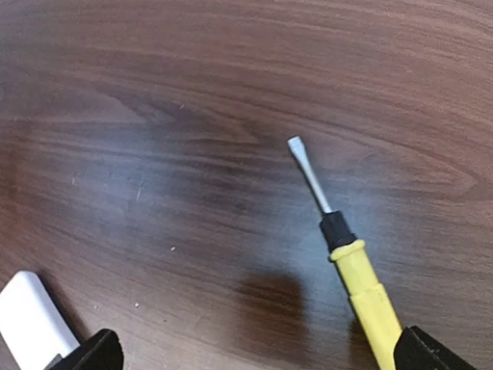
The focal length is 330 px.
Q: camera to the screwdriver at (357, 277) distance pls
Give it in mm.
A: 154 millimeters
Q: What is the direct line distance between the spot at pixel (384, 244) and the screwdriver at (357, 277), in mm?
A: 30 millimeters
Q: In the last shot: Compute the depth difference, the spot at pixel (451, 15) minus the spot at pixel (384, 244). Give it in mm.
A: 32 millimeters
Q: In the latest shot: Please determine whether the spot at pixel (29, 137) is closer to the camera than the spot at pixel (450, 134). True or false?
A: false
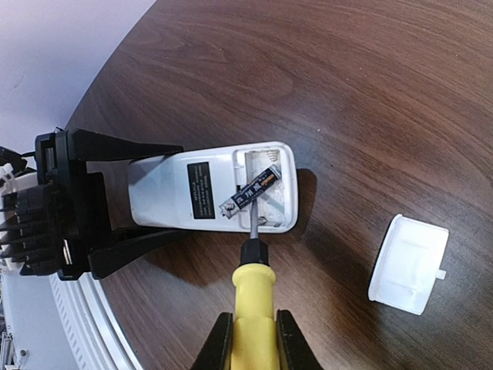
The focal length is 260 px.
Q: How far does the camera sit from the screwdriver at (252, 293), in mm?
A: 95 millimeters
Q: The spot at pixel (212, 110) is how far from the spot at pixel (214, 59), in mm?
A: 69 millimeters
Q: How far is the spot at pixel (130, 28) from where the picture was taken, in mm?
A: 439 millimeters
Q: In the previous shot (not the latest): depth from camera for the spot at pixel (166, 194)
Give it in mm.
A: 198 millimeters
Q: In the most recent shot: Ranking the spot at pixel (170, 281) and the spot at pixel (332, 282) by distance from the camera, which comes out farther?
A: the spot at pixel (170, 281)
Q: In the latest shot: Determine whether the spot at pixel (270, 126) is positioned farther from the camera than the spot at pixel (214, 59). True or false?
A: false
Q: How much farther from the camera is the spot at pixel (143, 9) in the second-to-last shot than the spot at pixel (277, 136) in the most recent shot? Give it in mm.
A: 63 millimeters
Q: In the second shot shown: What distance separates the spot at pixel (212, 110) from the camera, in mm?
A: 228 millimeters
